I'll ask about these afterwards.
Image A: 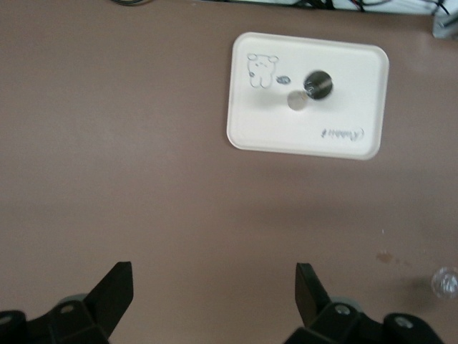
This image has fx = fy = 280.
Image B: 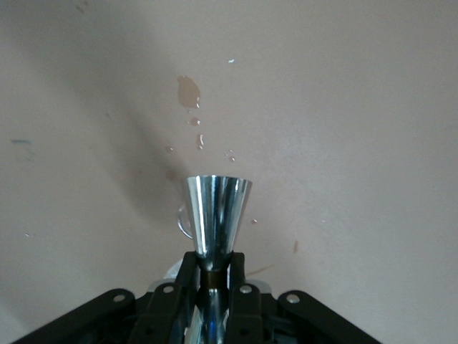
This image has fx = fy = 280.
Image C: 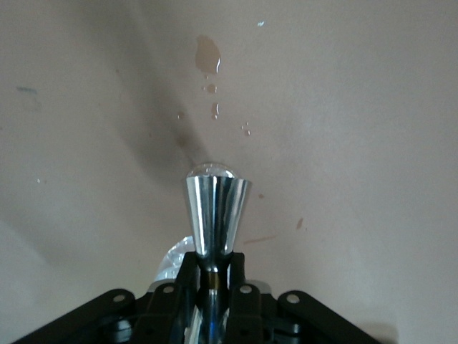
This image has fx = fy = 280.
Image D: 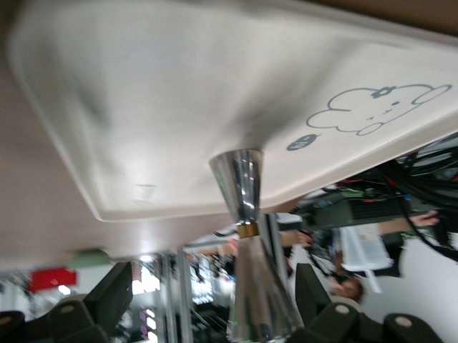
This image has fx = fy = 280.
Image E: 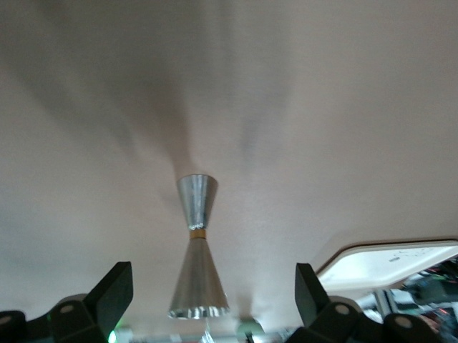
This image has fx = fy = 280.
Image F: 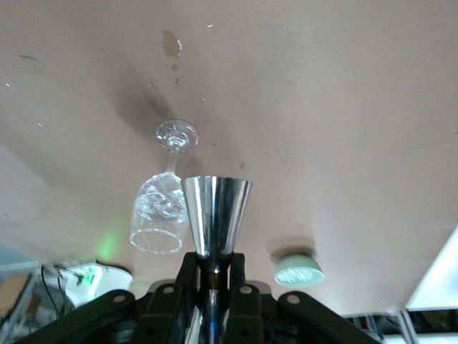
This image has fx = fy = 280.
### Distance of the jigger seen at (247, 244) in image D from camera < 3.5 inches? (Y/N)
N

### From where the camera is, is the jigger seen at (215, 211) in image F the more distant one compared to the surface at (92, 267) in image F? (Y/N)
N

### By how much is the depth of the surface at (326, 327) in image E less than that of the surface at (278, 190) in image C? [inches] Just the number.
10.0

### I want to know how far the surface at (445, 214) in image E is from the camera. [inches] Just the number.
14.6

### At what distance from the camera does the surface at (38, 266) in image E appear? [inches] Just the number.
17.1

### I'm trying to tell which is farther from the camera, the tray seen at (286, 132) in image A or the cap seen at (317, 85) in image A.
tray

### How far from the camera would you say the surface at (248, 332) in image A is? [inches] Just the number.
22.7

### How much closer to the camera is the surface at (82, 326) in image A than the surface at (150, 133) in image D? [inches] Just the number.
2.0

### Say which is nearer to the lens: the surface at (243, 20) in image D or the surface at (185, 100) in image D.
surface at (243, 20) in image D

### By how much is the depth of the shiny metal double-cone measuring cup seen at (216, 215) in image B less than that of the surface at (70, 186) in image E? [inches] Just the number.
4.6

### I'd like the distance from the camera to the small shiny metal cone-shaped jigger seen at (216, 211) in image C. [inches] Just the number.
5.7

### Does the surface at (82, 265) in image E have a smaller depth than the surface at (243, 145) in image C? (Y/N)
N

